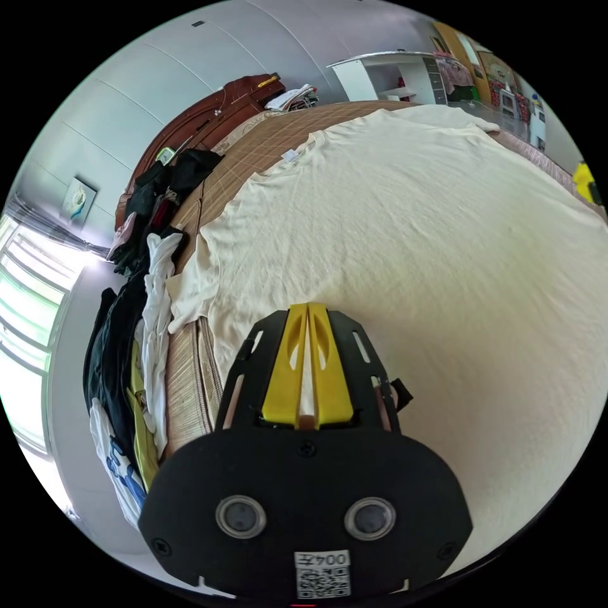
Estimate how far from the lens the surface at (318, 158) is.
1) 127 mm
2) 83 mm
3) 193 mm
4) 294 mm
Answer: 4
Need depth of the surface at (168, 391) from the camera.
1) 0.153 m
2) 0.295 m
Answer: 2
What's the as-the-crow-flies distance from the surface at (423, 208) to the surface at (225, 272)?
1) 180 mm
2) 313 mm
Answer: 2
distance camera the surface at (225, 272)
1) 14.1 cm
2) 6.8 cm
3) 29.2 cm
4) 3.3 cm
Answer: 3
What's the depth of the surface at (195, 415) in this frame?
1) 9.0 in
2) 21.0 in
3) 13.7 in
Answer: 1
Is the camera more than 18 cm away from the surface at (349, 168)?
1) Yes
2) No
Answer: 1
